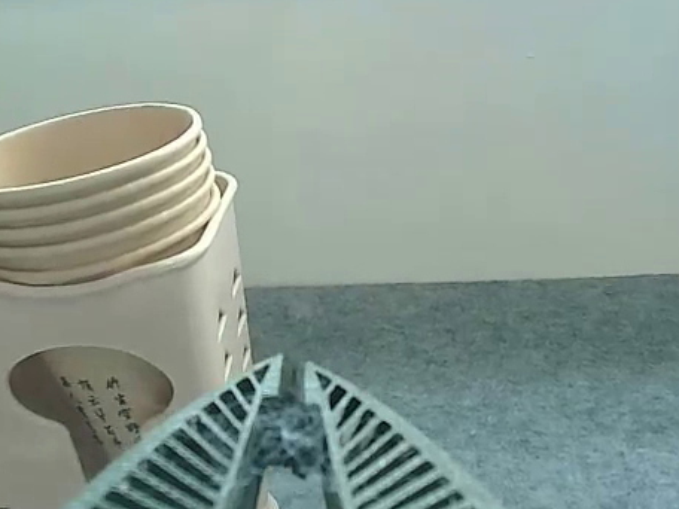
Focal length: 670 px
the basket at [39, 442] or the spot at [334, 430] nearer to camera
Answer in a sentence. The closer one is the spot at [334, 430].
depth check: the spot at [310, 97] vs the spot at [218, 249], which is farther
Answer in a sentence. The farther one is the spot at [310, 97].
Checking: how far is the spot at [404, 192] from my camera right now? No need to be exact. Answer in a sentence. I'd estimate 46 cm.
